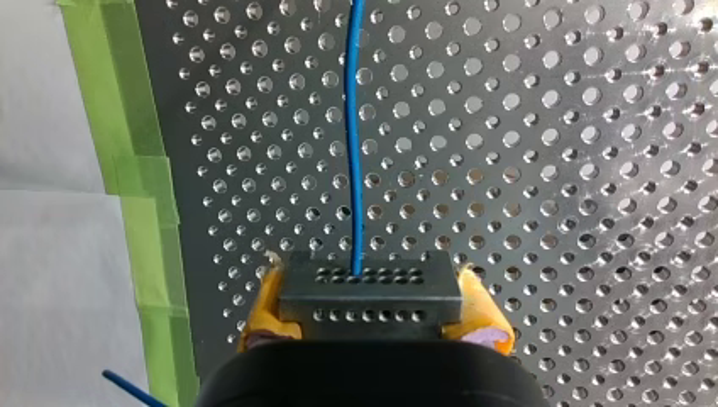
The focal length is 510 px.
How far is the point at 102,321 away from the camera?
38.5 centimetres

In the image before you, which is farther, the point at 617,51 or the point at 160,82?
the point at 160,82

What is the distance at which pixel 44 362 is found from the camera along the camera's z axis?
41.9 cm

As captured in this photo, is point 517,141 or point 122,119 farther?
point 122,119

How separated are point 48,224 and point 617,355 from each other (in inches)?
15.37

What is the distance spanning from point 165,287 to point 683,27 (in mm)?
346

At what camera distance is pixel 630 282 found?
11.53 inches

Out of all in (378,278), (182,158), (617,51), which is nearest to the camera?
(378,278)

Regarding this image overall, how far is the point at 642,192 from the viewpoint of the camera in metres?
0.28

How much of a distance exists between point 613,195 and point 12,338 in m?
0.46

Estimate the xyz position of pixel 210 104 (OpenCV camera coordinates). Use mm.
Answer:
(-92, -69, 311)

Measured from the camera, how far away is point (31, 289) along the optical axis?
1.293ft

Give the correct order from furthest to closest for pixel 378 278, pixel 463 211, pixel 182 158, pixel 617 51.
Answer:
pixel 182 158 → pixel 463 211 → pixel 617 51 → pixel 378 278

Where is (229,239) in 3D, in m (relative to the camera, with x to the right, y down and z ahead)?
(-0.087, 0.015, 0.338)

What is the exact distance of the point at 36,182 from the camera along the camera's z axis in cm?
35.6

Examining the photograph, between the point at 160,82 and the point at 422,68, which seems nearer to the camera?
the point at 422,68

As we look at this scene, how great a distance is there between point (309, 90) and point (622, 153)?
17.6cm

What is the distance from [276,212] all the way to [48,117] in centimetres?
16.6

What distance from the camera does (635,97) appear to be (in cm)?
26.6

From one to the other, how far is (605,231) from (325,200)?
16.3cm

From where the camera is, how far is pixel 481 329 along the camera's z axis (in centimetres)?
11.3

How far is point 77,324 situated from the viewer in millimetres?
394

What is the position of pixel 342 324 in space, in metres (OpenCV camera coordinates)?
(-0.004, 0.024, 0.116)
